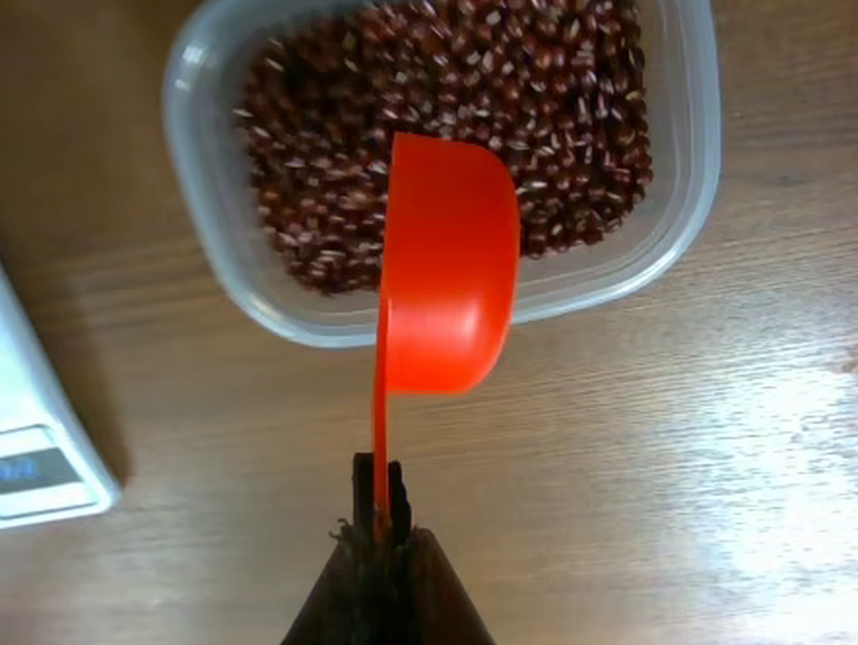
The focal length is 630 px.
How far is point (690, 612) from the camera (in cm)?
32.8
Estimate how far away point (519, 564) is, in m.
0.332
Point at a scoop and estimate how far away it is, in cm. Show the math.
Position in the image: (453, 212)
Edge pixels: (379, 326), (505, 336)
Apparent size = √((505 - 379)² + (336 - 326)²) = 126 px
Physical size ≈ 2.5 cm
Distance = focal length × physical size / apparent size = 630 × 2.5 / 126 = 12.5 cm
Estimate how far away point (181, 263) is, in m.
0.292
